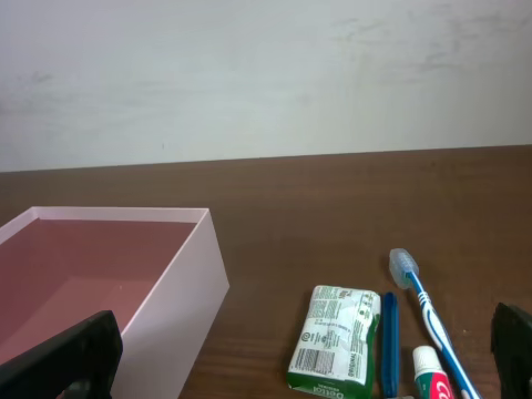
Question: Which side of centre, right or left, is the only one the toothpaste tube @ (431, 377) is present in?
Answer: right

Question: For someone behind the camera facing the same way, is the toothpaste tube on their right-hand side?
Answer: yes

